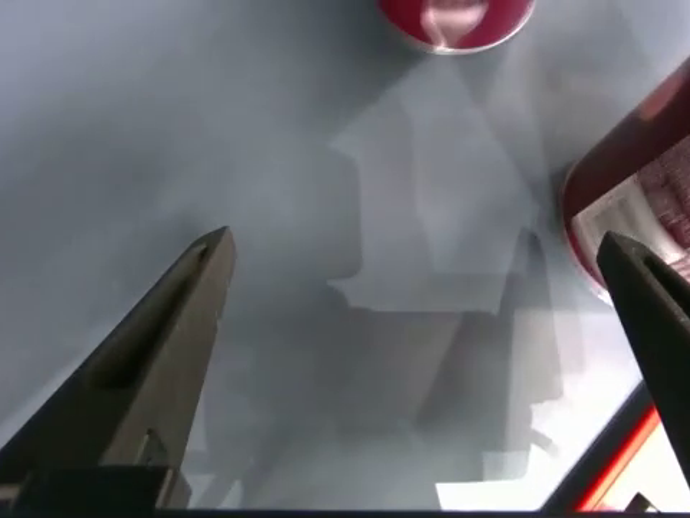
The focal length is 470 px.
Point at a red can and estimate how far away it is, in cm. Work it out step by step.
Location: (447, 26)
Edge pixels: (396, 27), (521, 27)
Apparent size = 521 - 396 = 125 px
Real size ~ 4.8 cm
Depth = focal length * real size / apparent size = 470 * 4.8 / 125 = 18.0 cm
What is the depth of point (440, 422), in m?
0.150
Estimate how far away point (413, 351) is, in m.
0.155
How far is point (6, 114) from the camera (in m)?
0.173
